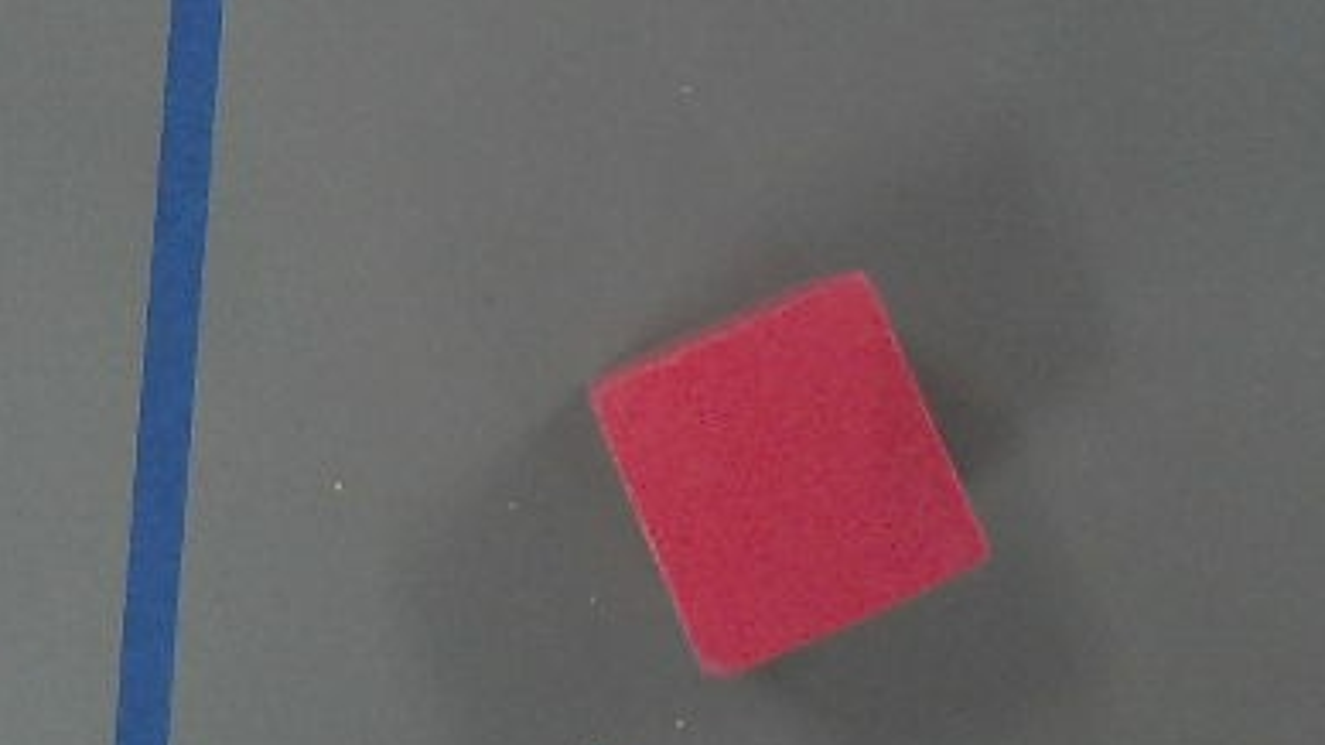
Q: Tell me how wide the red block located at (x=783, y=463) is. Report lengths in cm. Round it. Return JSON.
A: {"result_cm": 5}
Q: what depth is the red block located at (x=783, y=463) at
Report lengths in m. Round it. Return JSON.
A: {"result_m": 0.25}
